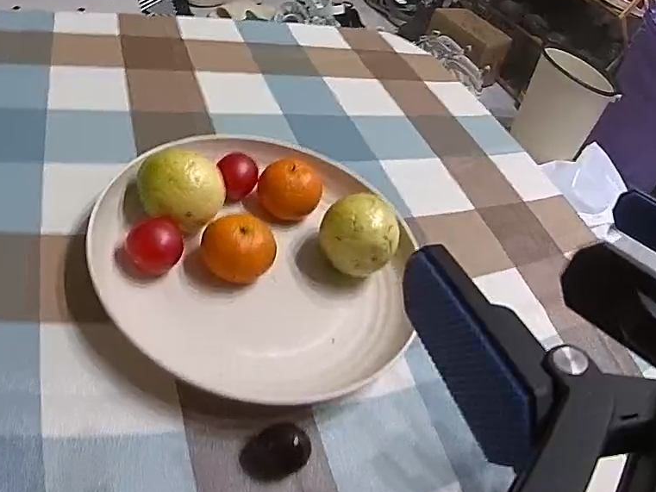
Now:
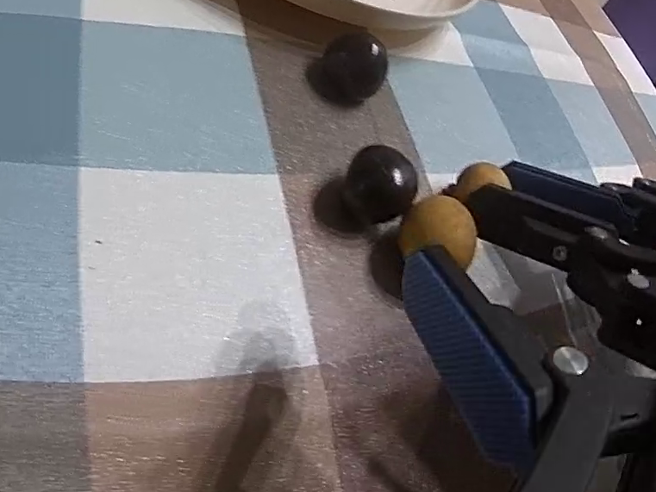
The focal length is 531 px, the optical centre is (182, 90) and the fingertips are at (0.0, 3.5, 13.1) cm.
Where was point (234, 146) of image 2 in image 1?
out of view
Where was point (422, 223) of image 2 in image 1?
out of view
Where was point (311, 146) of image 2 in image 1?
out of view
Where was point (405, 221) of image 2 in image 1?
out of view
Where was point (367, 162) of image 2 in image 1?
out of view
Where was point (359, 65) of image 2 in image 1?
[286, 453]
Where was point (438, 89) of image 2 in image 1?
[373, 423]
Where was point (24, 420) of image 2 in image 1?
out of view
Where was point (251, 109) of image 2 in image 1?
out of view
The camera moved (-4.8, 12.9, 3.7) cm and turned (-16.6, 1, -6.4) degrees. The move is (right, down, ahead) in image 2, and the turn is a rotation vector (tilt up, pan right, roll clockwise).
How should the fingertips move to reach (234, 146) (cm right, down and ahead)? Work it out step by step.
In image 1: out of view, so can't triangulate
Depth by eye: about 20.2 cm
Right of the camera = (x - centre x) * depth / focal length = (234 - 182) * 20.2 / 531 = 2.0 cm
Down from the camera = (y - centre y) * depth / focal length = (146 - 90) * 20.2 / 531 = 2.1 cm
Offset = (right, down, depth) - fingertips = (2.0, 2.1, 20.2) - (0.0, 3.5, 13.1) = (2.0, -1.4, 7.1) cm
Would closing now pinch that exact spot? no
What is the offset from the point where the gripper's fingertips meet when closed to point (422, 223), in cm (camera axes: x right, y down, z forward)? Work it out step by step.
In image 1: out of view, so can't triangulate
Depth by eye: about 17.3 cm
Right of the camera: about 8.6 cm
Down from the camera: about 4.8 cm
Offset = (right, down, depth) - fingertips = (8.6, 4.8, 17.3) - (0.0, 3.5, 13.1) = (8.6, 1.3, 4.2) cm
Would closing now pinch that exact spot? no
